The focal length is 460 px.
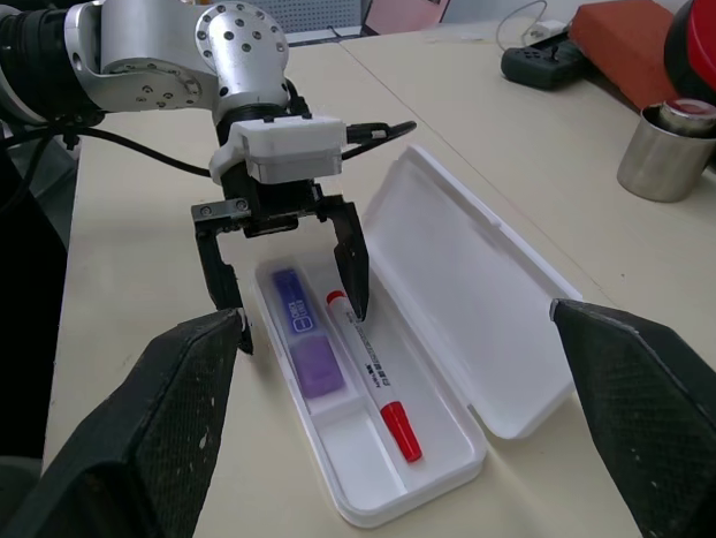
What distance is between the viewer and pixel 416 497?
0.232 m

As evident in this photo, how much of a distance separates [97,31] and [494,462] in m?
0.343

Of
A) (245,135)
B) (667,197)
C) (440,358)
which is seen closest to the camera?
(245,135)

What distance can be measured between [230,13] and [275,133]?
119 millimetres

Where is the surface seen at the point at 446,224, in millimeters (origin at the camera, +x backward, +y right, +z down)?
(-292, 57, -29)

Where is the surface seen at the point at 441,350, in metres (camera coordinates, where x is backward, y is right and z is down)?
(-0.288, 0.053, 0.052)

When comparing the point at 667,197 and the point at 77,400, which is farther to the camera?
the point at 667,197

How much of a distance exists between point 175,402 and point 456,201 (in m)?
0.245

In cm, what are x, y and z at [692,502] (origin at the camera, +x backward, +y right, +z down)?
(-6.1, 4.6, 3.2)

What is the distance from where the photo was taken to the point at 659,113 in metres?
0.429

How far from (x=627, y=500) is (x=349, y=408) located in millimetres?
204

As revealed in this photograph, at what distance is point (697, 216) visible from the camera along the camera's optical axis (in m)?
0.434

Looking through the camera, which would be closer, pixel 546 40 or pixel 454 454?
pixel 454 454

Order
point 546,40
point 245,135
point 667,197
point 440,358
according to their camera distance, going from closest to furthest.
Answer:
point 245,135 < point 440,358 < point 667,197 < point 546,40

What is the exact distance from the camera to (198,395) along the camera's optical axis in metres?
0.075

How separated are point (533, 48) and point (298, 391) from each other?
1.983ft

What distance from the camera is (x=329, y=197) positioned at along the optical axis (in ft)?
0.976

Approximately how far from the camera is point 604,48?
0.590 metres

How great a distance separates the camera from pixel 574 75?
24.90 inches

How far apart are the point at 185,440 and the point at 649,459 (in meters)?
0.072

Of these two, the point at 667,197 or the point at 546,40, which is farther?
the point at 546,40

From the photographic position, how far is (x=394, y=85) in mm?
629

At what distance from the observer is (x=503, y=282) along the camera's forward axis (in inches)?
9.98
